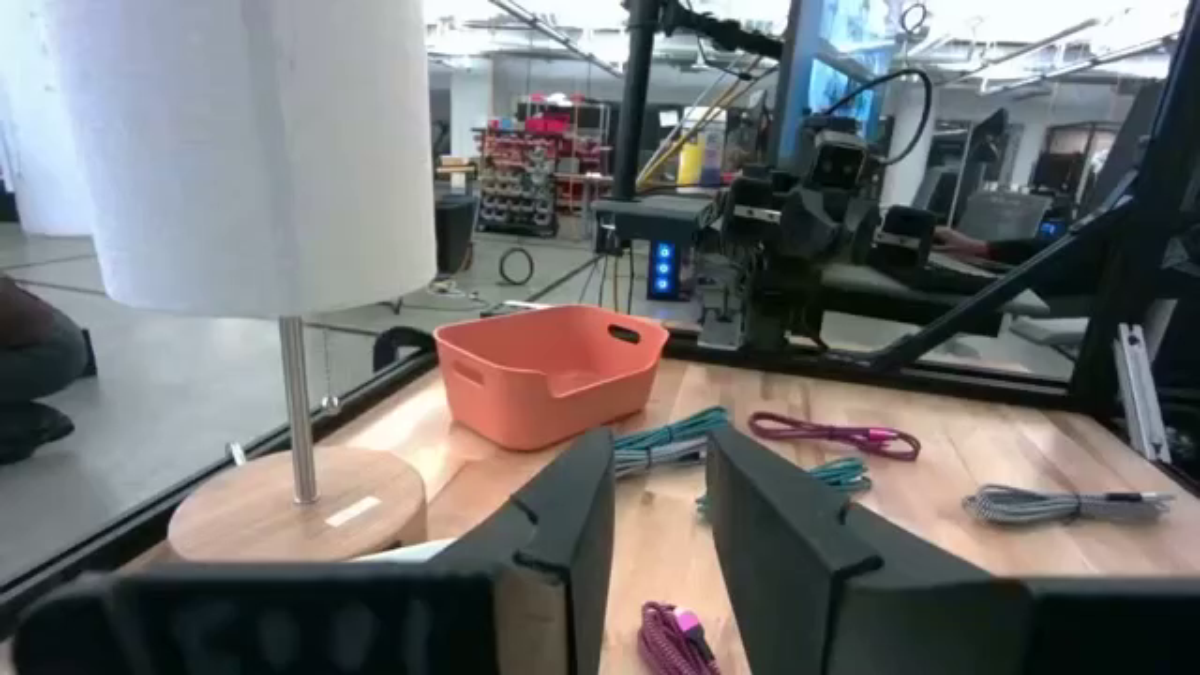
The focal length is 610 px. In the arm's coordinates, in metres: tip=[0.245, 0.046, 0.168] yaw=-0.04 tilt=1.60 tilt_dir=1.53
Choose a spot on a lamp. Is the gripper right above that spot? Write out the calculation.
Lamp: at (263, 224)
Going straight down, the gripper lands: below the picture
Error right in the picture ≈ -0.149 m
Error up in the picture ≈ 0.146 m
Picture right, in the arm's axes = (cos(yaw), sin(yaw)) = (cos(-0.04), sin(-0.04)) = (0.999, -0.040)
Picture up, in the arm's axes = (-sin(yaw), cos(yaw)) = (0.040, 0.999)
Move = error right * picture right + error up * picture up = -0.149 * (0.999, -0.040) + 0.146 * (0.040, 0.999) = (-0.143, 0.152) m
New position = tip + move = (0.245, 0.046) + (-0.143, 0.152) = (0.102, 0.198) m
Distance to move = sqrt((-0.143)^2 + 0.152^2) = 0.209 m
Lined up (within 0.02 m)? 0.209 >= 0.02, so no
